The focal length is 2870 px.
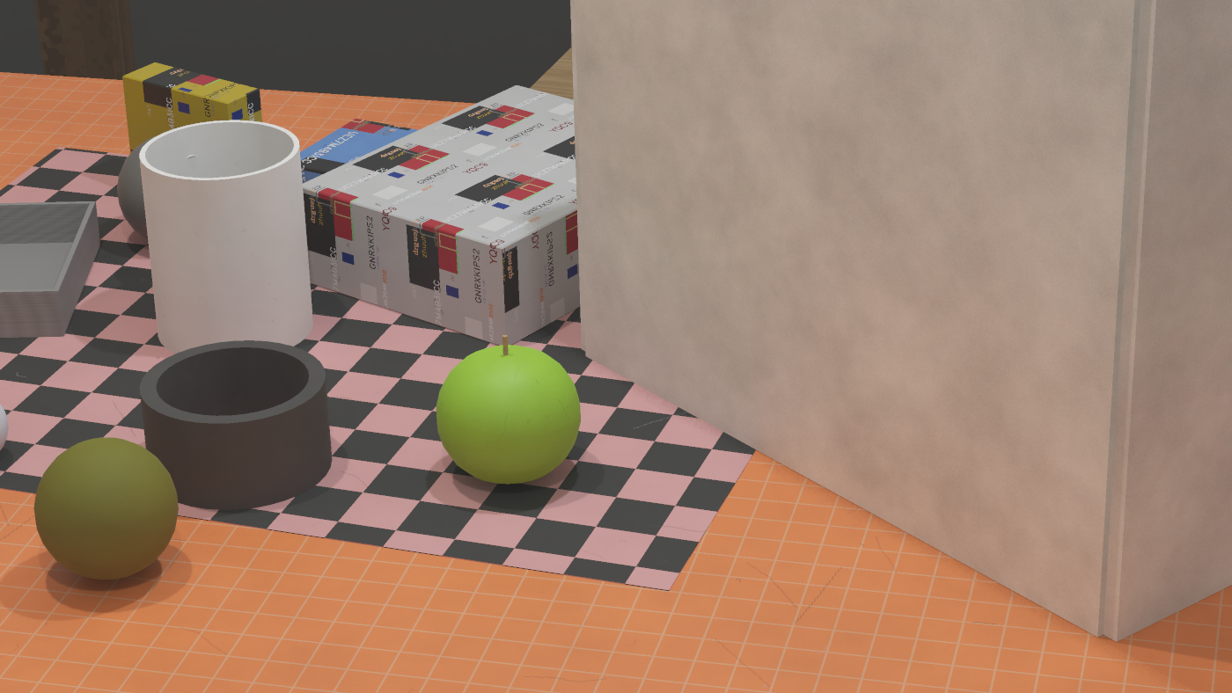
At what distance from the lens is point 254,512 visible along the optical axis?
4.623 ft

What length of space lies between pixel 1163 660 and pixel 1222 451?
0.320 ft

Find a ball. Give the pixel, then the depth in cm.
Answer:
[106,508], 131.5 cm

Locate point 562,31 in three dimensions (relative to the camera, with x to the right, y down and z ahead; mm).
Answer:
(-78, -461, 4189)

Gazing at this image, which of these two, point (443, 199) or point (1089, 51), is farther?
point (443, 199)

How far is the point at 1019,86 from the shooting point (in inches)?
48.18

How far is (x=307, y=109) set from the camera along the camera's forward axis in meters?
1.901

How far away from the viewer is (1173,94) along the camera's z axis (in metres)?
1.178

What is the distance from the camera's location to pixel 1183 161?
119.7 cm

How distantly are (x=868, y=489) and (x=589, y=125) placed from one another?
250mm

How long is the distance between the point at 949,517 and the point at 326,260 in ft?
1.475

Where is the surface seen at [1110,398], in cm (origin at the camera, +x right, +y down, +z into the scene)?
(21.3, 2.3, 123.5)

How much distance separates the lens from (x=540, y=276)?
157.5cm

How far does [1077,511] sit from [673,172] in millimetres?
292

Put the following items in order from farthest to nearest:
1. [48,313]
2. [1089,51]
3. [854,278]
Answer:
[48,313], [854,278], [1089,51]

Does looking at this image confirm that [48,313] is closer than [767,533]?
No

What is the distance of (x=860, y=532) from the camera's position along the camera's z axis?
137.8 cm

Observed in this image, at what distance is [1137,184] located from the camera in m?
1.190
